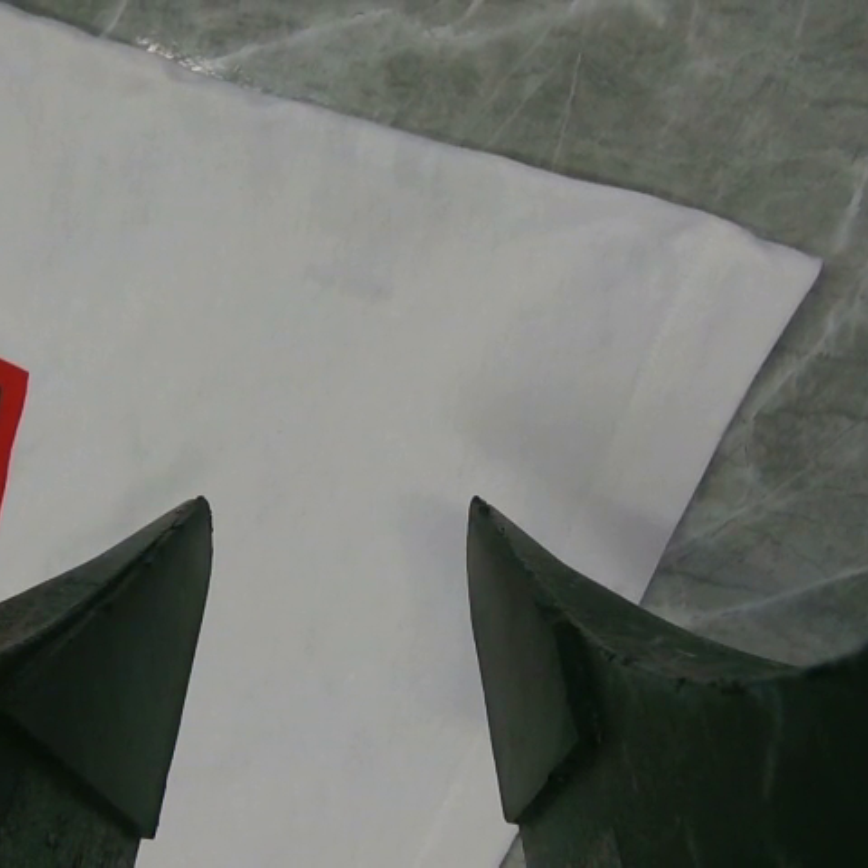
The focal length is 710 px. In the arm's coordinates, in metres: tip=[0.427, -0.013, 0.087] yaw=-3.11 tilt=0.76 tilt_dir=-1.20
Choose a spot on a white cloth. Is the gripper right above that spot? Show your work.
White cloth: pixel (337, 326)
Where the gripper would land: (418, 452)
Gap right in the picture ≈ -0.027 m
Gap up in the picture ≈ 0.039 m
Picture right, in the arm's axes = (cos(yaw), sin(yaw)) = (cos(-3.11), sin(-3.11)) = (-1.000, -0.032)
Picture up, in the arm's axes = (-sin(yaw), cos(yaw)) = (0.032, -1.000)
Move = gap right · picture right + gap up · picture up = -0.027 · (-1.000, -0.032) + 0.039 · (0.032, -1.000) = (0.028, -0.038) m
New position = tip + move = (0.427, -0.013) + (0.028, -0.038) = (0.455, -0.051) m
Distance to move = √(0.028² + (-0.038)²) = 0.047 m
Lined up (within 0.02 m)? 0.047 ≥ 0.02, so no
